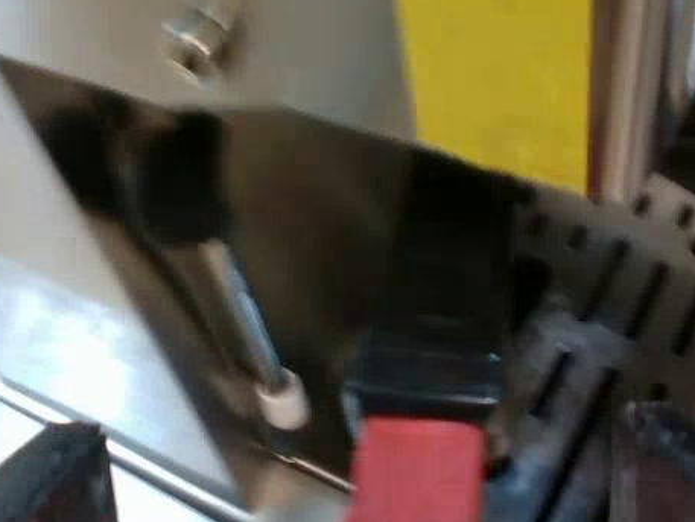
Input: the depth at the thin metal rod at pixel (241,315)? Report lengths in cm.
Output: 24.4
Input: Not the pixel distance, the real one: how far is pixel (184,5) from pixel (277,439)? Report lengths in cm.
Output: 18.2
